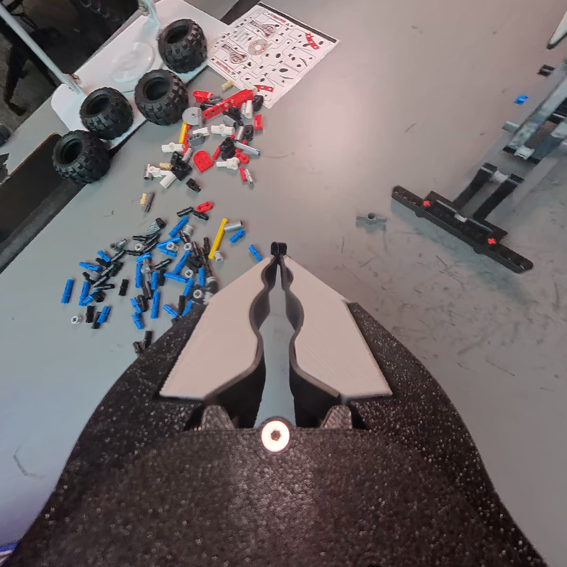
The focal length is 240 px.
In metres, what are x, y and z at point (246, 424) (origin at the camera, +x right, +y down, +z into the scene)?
(-0.027, 0.102, 0.172)

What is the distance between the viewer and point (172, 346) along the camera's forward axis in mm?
78

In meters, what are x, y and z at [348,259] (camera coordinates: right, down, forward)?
(0.052, -0.020, 0.191)

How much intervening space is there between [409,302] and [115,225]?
287 millimetres

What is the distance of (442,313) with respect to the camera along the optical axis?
6.58 inches

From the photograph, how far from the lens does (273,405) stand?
17.3 cm

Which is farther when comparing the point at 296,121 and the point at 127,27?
the point at 127,27

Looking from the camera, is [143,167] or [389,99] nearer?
[389,99]

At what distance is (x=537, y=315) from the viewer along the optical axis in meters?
0.156

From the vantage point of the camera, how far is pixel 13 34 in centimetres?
132.8

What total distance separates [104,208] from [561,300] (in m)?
0.399

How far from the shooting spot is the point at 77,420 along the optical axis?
0.654ft

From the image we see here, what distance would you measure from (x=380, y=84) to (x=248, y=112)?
0.429ft

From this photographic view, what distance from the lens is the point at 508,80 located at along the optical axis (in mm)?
202

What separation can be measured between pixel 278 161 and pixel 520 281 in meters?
0.213

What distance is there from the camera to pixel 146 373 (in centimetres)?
6.9

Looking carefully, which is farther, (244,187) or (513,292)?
(244,187)
